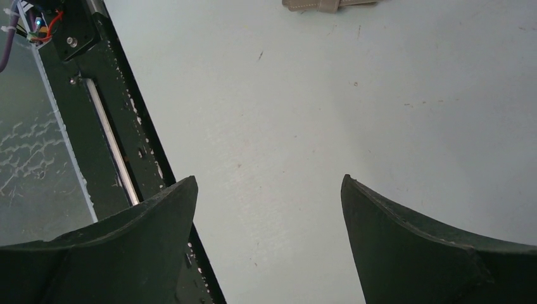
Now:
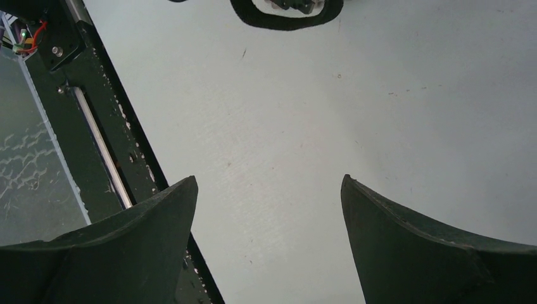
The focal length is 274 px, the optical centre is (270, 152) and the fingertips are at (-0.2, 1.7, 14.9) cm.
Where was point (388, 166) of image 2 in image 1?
[399, 176]
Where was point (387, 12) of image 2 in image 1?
[407, 22]
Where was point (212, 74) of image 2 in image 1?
[227, 74]
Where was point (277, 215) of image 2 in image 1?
[284, 219]
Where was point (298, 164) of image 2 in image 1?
[309, 170]
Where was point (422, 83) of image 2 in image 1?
[439, 96]
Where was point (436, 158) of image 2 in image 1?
[448, 172]
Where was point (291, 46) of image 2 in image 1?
[309, 51]
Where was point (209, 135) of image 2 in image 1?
[221, 135]
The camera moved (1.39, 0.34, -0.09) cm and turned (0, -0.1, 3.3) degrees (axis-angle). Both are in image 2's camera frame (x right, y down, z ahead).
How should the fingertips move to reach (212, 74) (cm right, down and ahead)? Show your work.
Same point in image 1: (227, 74)
Lens distortion: small
With the camera's turn undone = (227, 74) rotated by (0, 0.1, -3.3) degrees = (223, 77)
Shift in x = 223 - 212 = 11 px
Pixels from centre = 223 - 270 = -47 px
Depth = (focal length * move right - pixels from centre * move ahead) / shift = (274 * 1.39 - (-47) * (-0.09)) / 11 = (380.86 - 4.23) / 11 = 376.63 / 11 = 34.2 cm
Right of the camera = (x - centre x) * depth / focal length = (212 - 270) * 34.2 / 274 = -7.2 cm
Down from the camera = (y - centre y) * depth / focal length = (74 - 152) * 34.2 / 274 = -9.7 cm
From the fingertips = (right, down, depth) - fingertips = (-7.2, -9.7, 34.2) - (-0.2, 1.7, 14.9) = (-7.0, -11.4, 19.3) cm
Between the fingers? no
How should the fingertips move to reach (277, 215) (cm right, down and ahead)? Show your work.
Same point in image 1: (284, 219)
Lens distortion: small, but the point shifts too little to triangulate reliably
Depth: about 31.5 cm
Right of the camera = (x - centre x) * depth / focal length = (277 - 270) * 31.5 / 274 = 0.8 cm
Down from the camera = (y - centre y) * depth / focal length = (215 - 152) * 31.5 / 274 = 7.2 cm
From the fingertips = (right, down, depth) - fingertips = (0.8, 7.2, 31.5) - (-0.2, 1.7, 14.9) = (1.0, 5.5, 16.6) cm
Between the fingers? no
